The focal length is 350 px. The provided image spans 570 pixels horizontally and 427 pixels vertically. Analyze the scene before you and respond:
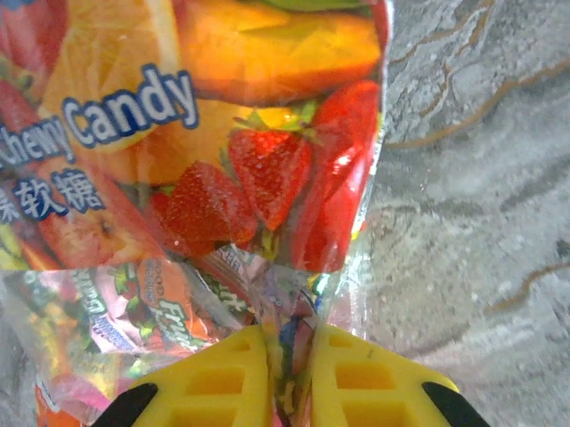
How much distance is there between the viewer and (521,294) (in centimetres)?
8.6

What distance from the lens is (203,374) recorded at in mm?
71

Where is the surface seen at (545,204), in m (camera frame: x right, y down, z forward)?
(0.060, -0.002, 0.080)

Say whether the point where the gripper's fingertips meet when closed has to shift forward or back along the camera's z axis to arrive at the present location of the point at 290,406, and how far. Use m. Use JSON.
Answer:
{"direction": "back", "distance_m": 0.019}

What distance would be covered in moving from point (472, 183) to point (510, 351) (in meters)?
0.046

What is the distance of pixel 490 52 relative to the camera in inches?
3.12

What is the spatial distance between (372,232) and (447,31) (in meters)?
0.056

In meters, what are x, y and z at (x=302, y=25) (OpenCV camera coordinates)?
(0.003, -0.035, 0.063)

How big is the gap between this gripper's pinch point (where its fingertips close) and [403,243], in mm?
43

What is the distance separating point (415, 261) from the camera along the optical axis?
99 mm

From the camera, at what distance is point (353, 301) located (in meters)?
0.114

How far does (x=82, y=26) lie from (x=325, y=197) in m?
0.057

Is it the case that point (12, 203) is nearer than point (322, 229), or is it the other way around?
point (322, 229)

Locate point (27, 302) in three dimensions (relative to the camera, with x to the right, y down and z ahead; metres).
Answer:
(-0.109, 0.037, 0.145)

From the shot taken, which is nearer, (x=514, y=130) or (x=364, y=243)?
(x=514, y=130)

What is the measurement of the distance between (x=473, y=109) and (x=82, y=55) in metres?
0.088

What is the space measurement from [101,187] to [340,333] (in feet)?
0.231

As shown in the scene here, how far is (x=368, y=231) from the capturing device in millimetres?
105

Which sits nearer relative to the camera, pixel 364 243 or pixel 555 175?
pixel 555 175

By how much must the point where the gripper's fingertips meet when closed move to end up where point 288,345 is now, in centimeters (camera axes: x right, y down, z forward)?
(-0.1, -0.7, -2.0)

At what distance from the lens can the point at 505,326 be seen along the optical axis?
0.090 metres

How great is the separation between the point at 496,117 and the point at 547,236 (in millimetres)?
30

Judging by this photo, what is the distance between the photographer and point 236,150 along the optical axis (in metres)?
0.067

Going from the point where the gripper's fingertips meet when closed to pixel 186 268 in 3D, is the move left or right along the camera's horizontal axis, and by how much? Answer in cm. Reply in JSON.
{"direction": "left", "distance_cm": 2.7}

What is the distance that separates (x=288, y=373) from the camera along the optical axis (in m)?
0.074
